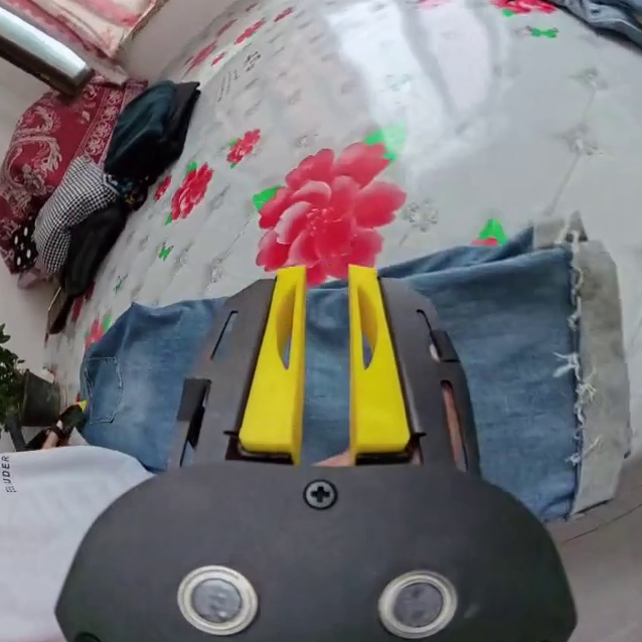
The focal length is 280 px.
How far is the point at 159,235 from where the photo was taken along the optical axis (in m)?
0.77

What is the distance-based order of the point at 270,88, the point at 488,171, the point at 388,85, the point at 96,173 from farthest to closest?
the point at 96,173, the point at 270,88, the point at 388,85, the point at 488,171

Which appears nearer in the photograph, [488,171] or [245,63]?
[488,171]

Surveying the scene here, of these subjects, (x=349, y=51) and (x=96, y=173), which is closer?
(x=349, y=51)

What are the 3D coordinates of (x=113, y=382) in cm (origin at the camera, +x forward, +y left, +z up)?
(68.2, 59.3, -20.0)

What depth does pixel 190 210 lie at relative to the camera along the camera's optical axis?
0.69m

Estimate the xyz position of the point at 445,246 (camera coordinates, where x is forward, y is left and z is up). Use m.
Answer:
(0.327, -0.157, 0.090)

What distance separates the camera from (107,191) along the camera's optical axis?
2.953ft

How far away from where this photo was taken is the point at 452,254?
1.016 ft

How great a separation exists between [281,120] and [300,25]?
60.2 centimetres

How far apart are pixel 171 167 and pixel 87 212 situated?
0.45 meters

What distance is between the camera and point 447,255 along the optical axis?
0.31 m

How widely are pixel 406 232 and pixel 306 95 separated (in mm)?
481

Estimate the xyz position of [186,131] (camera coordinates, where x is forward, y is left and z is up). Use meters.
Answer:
(0.886, 0.546, 0.745)

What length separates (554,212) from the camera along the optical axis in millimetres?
256

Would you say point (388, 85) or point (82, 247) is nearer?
point (388, 85)

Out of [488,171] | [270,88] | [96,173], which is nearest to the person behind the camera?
[488,171]

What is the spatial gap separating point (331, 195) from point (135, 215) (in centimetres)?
96.4

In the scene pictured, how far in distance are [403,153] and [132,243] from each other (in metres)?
1.00

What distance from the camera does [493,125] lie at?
0.30 m

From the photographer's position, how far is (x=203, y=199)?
666mm

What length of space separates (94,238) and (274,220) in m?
1.04

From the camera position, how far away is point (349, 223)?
1.337ft
